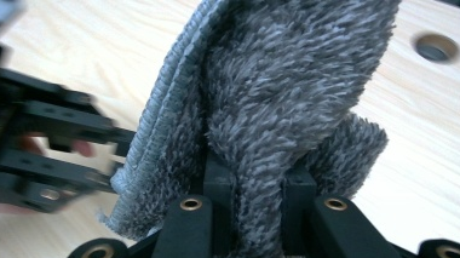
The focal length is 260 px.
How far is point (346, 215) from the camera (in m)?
0.066
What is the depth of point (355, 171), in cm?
8.8
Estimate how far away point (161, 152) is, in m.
0.085
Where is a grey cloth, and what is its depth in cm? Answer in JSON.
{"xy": [283, 91], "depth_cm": 7.5}
